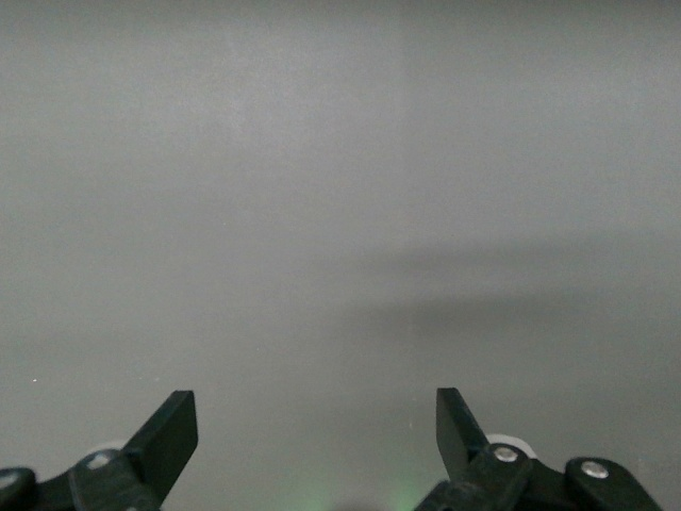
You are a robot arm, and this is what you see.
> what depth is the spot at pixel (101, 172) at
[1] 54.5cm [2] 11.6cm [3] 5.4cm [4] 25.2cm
[1] 54.5cm
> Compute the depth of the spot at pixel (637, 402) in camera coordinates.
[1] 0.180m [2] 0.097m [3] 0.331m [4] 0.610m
[4] 0.610m
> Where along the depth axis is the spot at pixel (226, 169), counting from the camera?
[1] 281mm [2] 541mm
[2] 541mm
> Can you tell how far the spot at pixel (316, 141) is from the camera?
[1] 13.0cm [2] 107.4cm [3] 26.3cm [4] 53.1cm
[4] 53.1cm
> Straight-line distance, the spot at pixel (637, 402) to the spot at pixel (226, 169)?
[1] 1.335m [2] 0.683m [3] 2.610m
[2] 0.683m
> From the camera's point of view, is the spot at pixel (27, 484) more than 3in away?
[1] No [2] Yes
[2] Yes
